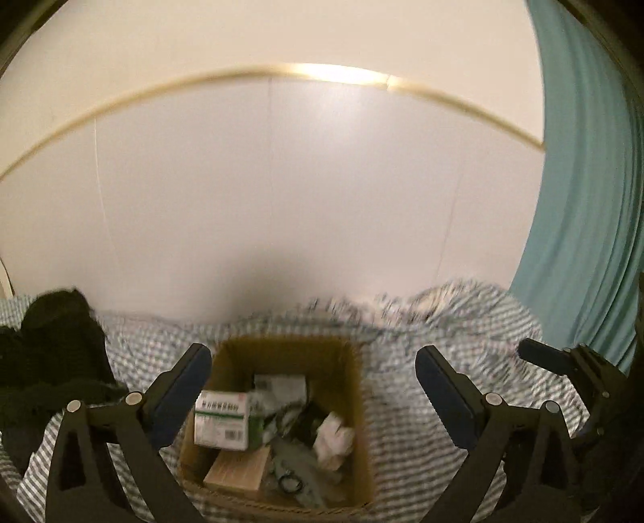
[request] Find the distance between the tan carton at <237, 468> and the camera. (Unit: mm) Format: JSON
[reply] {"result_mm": 249}
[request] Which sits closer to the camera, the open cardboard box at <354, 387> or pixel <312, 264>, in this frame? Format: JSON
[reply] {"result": "open cardboard box at <354, 387>"}
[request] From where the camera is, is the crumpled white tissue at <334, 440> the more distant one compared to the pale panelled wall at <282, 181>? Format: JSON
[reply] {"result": false}
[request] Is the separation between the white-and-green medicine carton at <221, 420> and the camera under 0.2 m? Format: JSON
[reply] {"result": false}
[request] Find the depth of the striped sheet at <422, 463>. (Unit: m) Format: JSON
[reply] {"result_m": 0.311}
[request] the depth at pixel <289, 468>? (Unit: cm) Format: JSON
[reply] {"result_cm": 31.5}
